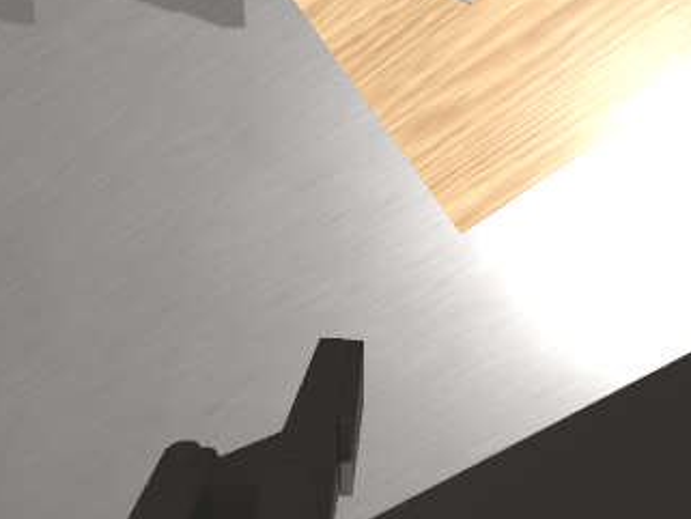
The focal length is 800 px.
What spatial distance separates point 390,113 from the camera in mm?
402

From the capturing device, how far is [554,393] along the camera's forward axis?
44.6 centimetres

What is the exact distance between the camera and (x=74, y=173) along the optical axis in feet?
1.393

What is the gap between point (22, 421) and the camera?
0.474m

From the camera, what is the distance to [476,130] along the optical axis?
402 mm
